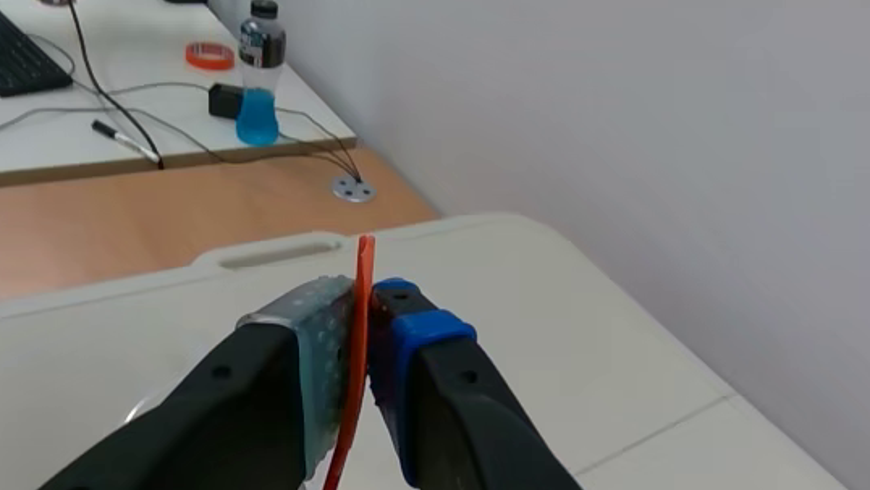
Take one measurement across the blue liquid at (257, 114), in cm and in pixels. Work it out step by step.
True size ~ 8.7 cm
Endpoints: (257, 89), (257, 144)
Apparent size = 144 - 89 = 55 px
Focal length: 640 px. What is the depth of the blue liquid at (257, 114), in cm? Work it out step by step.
Depth = focal length * true size / apparent size = 640 * 8.7 / 55 = 101.2 cm
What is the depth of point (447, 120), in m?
0.951
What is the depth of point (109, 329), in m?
0.420
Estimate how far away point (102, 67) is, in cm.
112.6
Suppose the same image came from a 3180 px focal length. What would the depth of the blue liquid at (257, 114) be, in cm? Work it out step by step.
Depth = focal length * true size / apparent size = 3180 * 8.7 / 55 = 503.0 cm
